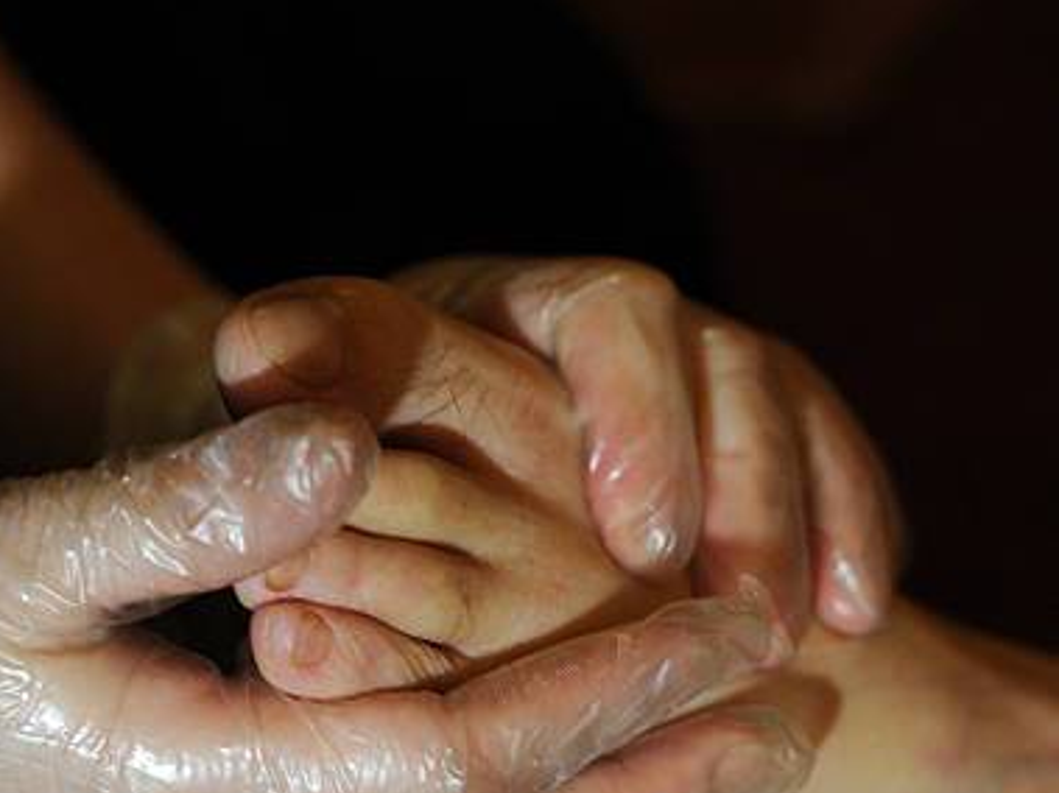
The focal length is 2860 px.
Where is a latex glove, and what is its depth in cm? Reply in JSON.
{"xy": [699, 431], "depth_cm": 52.0}
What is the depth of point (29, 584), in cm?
44.7
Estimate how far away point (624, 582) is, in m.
0.501
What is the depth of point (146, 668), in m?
0.461
